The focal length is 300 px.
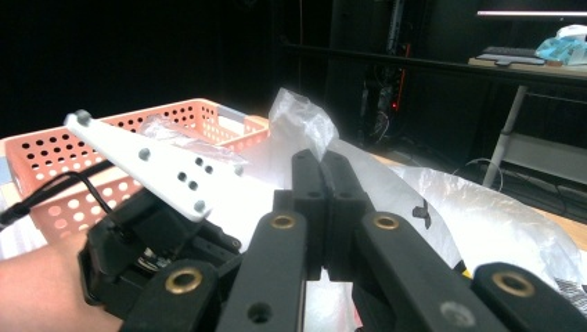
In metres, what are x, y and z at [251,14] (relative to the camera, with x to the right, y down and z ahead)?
(-0.189, -0.688, 1.361)

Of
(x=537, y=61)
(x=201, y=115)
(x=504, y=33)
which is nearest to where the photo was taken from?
(x=201, y=115)

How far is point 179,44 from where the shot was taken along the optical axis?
4.291 ft

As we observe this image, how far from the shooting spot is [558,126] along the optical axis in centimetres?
130.5

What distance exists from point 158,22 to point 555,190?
2143 millimetres

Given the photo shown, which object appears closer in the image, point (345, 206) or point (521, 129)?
point (345, 206)

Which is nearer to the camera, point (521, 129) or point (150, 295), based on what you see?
point (150, 295)

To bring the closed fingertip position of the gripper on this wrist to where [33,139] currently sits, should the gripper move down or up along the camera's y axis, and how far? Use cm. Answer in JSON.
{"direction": "up", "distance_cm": 4.3}

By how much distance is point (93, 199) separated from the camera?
0.966ft

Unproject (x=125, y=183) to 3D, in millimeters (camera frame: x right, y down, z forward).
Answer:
(-174, 18, 310)

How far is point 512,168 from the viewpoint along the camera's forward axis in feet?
5.050

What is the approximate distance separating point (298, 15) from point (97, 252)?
1.472m

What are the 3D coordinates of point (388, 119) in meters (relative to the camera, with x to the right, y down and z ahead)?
(0.626, -0.303, 1.977)

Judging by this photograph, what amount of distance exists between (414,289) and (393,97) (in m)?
2.121

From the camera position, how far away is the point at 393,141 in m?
2.040

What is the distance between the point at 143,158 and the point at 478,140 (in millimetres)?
1784

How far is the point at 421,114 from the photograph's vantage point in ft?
6.271

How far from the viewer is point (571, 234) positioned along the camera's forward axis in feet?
1.201

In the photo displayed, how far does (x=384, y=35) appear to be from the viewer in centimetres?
198.7

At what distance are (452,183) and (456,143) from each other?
4.941 ft

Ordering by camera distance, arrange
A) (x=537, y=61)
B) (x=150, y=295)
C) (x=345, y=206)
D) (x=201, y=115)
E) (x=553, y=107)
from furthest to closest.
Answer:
(x=553, y=107) > (x=537, y=61) > (x=201, y=115) > (x=345, y=206) > (x=150, y=295)

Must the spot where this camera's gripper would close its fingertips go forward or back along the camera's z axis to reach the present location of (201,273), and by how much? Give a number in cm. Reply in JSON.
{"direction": "back", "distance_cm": 5.6}

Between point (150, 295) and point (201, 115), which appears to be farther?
point (201, 115)

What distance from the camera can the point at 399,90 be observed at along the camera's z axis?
1.993 meters

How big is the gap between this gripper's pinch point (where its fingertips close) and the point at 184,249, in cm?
11.7

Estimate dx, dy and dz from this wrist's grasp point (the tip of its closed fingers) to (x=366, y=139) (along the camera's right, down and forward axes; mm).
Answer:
(475, -184, 1882)

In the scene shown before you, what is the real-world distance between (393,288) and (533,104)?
1686 millimetres
